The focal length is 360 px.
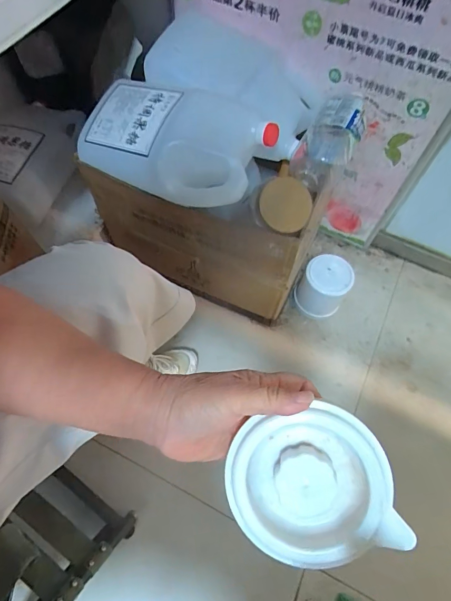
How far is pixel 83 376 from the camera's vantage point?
27.1 cm

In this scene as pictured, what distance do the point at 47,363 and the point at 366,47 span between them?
75.5 cm

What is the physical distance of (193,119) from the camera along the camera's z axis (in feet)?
1.891

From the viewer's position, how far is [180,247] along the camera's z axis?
29.80 inches

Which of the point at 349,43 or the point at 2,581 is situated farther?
the point at 349,43

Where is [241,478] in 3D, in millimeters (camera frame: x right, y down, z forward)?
(11, 131, 266)

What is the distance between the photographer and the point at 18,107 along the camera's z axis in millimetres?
879

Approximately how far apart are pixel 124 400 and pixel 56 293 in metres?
0.143

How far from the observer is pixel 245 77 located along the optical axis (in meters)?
0.631

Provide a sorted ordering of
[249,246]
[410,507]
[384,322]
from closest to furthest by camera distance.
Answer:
1. [249,246]
2. [410,507]
3. [384,322]

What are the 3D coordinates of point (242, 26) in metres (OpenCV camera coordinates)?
(0.035, -0.581, 0.763)

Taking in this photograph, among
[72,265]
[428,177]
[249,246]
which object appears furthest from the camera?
[428,177]

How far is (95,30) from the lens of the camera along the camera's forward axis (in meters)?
0.838

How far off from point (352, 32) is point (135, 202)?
0.509 meters

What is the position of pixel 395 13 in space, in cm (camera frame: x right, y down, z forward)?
(28.6, -48.3, 60.8)

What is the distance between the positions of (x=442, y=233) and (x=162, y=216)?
72.8 cm

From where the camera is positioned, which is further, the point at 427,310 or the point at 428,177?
the point at 427,310

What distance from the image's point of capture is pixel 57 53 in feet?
2.940

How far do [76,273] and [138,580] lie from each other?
63.8 cm

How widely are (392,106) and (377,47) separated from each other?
108 mm

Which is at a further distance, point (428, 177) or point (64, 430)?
point (428, 177)

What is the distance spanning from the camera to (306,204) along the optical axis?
58.4 centimetres

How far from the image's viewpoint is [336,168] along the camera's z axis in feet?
2.247
